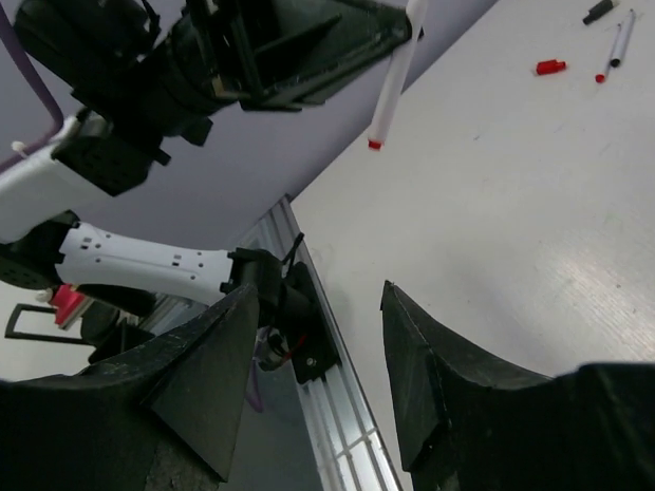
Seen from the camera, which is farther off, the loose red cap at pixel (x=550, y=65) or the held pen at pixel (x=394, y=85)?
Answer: That's the loose red cap.
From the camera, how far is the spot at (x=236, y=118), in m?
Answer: Approximately 0.712 m.
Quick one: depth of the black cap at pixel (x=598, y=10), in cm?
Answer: Around 51.8 cm.
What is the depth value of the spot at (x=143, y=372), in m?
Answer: The spot at (x=143, y=372) sits about 0.070 m away.
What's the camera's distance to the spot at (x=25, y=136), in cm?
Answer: The camera is 63.3 cm from the spot at (x=25, y=136).
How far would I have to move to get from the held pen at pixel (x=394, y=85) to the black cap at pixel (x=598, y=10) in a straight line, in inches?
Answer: I'd say 19.7 in.
